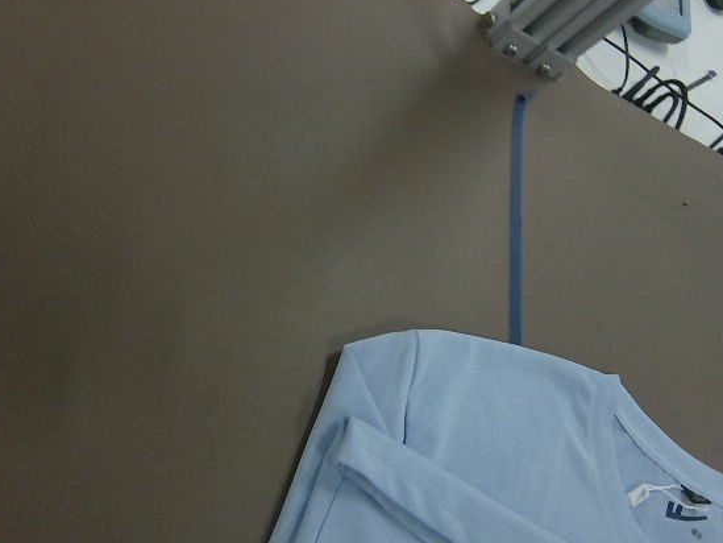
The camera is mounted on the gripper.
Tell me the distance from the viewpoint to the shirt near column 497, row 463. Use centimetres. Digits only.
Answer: 33.0
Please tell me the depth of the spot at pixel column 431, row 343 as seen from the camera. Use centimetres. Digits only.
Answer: 33.3
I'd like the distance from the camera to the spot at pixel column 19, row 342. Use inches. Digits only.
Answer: 9.3
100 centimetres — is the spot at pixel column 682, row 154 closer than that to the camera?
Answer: yep
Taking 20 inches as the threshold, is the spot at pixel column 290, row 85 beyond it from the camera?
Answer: nope
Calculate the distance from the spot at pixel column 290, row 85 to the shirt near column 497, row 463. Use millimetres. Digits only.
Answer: 237
